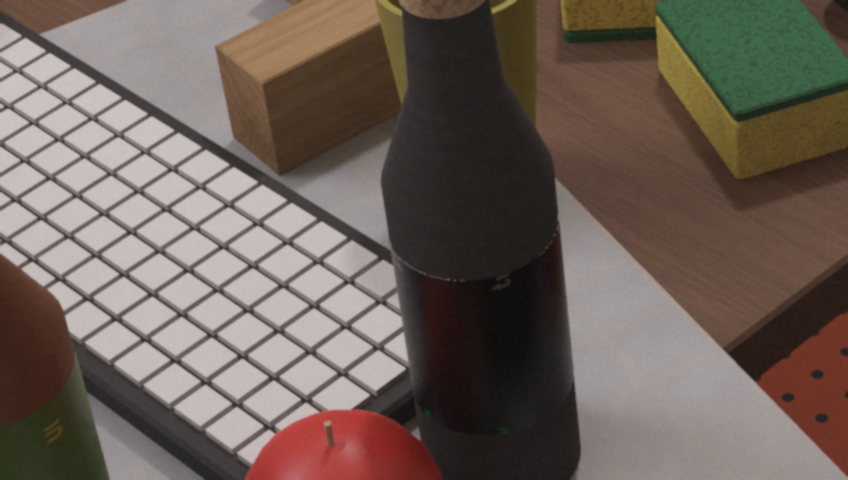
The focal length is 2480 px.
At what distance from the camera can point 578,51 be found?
3.717 ft

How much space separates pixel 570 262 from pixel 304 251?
0.110 metres

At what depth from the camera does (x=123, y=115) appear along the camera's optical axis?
1105 millimetres

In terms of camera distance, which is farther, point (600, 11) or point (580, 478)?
point (600, 11)

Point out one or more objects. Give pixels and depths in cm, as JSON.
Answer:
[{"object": "block", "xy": [307, 81], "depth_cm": 106.7}]

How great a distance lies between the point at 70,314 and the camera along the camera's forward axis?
1.006 meters

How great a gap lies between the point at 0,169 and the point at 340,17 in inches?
6.41

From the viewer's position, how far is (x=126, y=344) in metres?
0.989

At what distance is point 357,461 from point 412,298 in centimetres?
6.0

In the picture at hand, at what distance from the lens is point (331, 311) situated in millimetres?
990

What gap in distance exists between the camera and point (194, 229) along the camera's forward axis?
1043 mm

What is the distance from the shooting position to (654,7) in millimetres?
1121

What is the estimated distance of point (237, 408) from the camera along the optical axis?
954 mm

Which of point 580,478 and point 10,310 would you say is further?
point 580,478

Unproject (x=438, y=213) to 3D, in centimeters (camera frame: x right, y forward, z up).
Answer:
(0.5, 83.2, 0.9)

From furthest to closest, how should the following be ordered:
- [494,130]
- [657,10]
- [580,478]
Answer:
[657,10] > [580,478] > [494,130]

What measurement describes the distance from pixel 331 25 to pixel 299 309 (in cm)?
14.8

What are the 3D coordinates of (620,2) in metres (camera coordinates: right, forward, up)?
(0.089, 1.120, 0.107)
